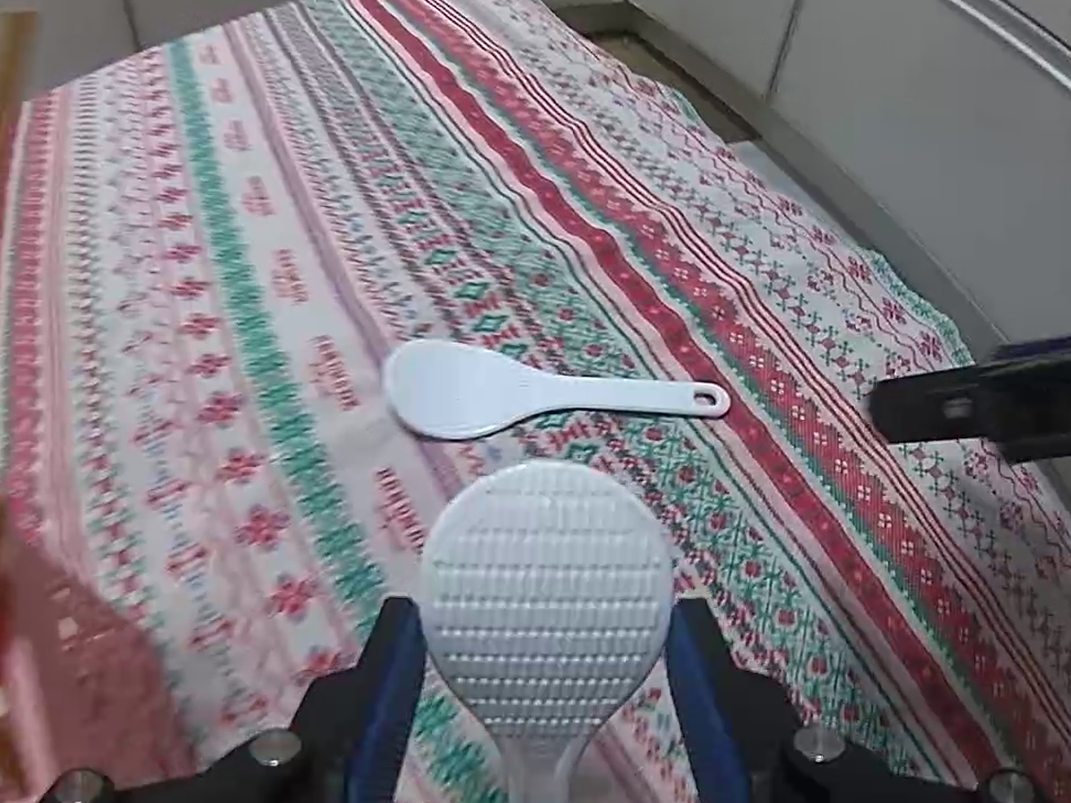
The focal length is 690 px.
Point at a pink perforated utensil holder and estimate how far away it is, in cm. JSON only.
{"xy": [86, 685], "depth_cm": 13.1}
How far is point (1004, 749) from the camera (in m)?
0.203
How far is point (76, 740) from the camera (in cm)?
11.2
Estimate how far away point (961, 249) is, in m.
0.646
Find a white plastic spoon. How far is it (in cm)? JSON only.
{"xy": [447, 392], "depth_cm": 26.3}
